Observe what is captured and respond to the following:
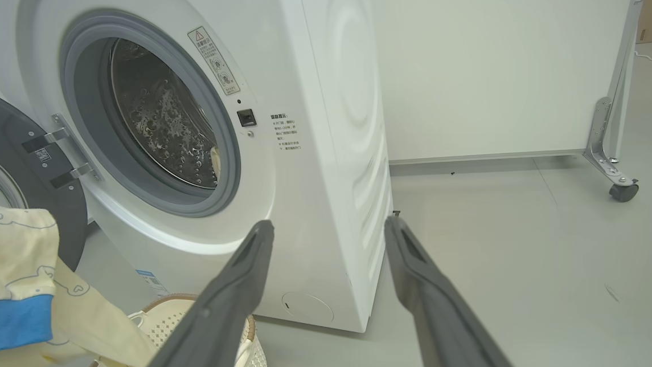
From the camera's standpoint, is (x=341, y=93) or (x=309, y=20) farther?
(x=341, y=93)

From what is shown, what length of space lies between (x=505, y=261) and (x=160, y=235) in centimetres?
78.6

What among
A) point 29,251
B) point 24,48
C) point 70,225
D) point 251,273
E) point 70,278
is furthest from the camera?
point 70,225

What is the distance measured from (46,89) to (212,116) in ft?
1.095

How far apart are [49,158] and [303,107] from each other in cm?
49.5

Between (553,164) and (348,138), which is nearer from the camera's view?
(348,138)

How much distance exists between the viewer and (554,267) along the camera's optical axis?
0.606 meters

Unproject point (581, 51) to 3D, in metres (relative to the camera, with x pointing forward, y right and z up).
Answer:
(0.743, 0.716, 0.372)

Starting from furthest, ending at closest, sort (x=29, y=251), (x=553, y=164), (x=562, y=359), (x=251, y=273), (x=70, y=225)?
(x=553, y=164), (x=70, y=225), (x=562, y=359), (x=29, y=251), (x=251, y=273)

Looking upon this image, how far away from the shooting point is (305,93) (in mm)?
319

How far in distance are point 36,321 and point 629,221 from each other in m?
1.115

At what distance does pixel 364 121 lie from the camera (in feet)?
1.771

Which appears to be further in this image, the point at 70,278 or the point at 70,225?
the point at 70,225

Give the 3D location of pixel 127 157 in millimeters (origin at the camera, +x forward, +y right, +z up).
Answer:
(550, -393, 52)

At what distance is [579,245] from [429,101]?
0.560m

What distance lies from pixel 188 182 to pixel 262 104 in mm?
358

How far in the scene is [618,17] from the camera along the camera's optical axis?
2.261ft

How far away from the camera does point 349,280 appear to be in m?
0.463

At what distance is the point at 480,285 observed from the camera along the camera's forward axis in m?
0.607

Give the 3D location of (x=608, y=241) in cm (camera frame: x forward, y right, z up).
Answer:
(62.5, 67.6, -13.9)

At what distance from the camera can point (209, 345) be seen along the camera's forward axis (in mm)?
60

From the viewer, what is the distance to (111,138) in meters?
0.531

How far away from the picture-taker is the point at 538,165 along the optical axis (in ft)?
3.071
